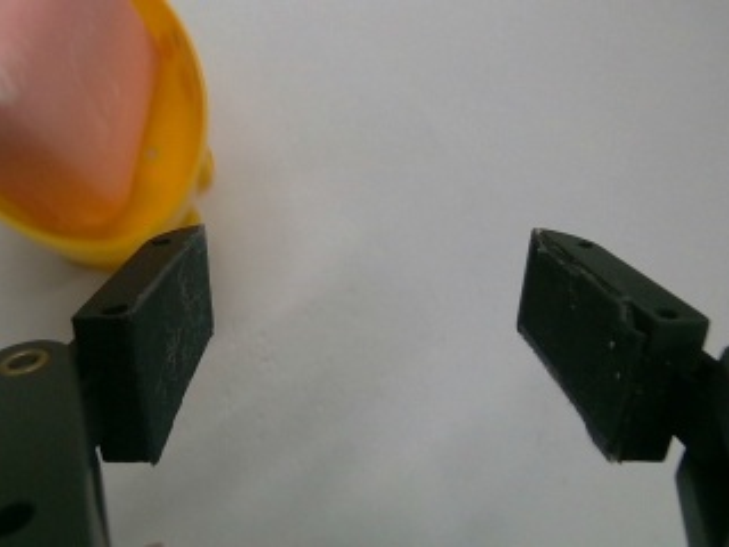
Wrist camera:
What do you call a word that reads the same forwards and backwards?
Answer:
It is called a palindrome.
Which one is deeper in the image, the spot at (543, 518) or the spot at (162, 413)?
Answer:
spot at (543, 518)
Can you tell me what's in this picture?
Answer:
Two dark gripper fingers reach over a plain pale surface, with a yellow round dish holding a pink object at the upper left.
Looking at this photo, would you say the spot at (240, 372) is nearer to the camera than the spot at (645, 279)?
Answer:
No
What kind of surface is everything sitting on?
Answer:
It is a plain, smooth-looking whitish-grey surface.
Along the viewing direction, how far away is the spot at (176, 507)? Give it in inches. Leave out the unit.
Answer:
5.1
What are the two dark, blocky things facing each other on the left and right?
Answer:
The fingers of a gripper
Could you check which is nearer to the camera, the shallow round yellow plastic dish at (167, 149) or the spot at (611, 30)?
Answer:
shallow round yellow plastic dish at (167, 149)
